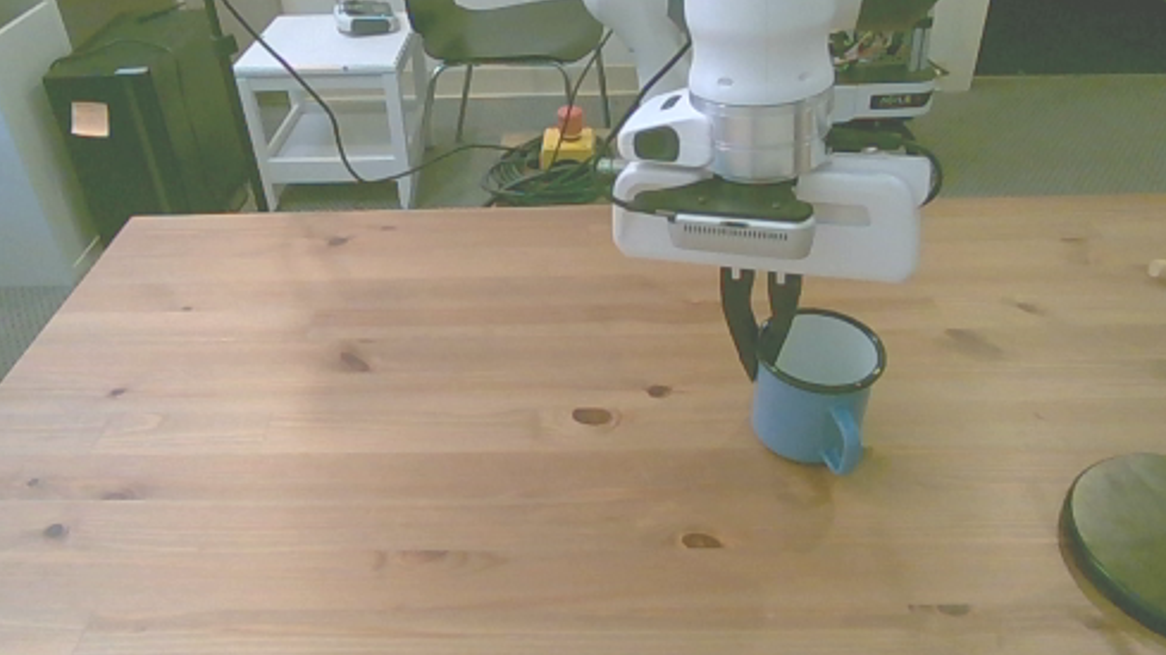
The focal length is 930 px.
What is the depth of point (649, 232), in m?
0.64
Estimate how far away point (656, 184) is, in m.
0.61
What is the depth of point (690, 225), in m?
0.62
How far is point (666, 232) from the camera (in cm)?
63.0
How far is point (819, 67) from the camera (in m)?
0.54
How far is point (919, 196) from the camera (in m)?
0.56
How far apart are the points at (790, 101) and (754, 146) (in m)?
0.03
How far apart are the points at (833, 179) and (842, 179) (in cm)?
0.6
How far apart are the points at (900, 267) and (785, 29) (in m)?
0.17
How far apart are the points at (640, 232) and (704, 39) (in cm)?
14.9
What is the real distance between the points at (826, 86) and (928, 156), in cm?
7.5
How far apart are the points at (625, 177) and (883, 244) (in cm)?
16.6
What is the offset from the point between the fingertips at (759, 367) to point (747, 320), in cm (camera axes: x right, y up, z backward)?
-1.5, 3.6, 3.0
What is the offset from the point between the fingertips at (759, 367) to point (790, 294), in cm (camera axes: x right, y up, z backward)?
0.9, 5.5, 5.4
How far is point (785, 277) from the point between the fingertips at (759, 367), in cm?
8.8
